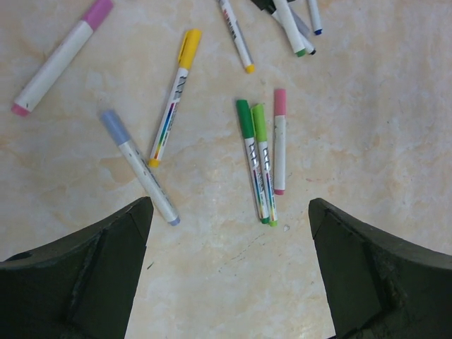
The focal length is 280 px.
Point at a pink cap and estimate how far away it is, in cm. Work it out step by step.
Location: (280, 100)
Edges: (280, 88), (280, 115)
Size in pixels = 115 - 88 = 27 px
True size ≈ 3.1 cm
Distance = focal length × true size / size in pixels = 280 × 3.1 / 27 = 32.1 cm
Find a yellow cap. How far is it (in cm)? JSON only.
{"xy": [189, 46], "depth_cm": 26.7}
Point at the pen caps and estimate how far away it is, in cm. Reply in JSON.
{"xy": [245, 116], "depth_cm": 29.5}
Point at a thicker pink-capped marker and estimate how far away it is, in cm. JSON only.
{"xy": [59, 60], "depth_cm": 22.2}
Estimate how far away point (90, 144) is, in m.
0.241
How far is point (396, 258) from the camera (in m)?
0.072
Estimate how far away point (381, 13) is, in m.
0.396
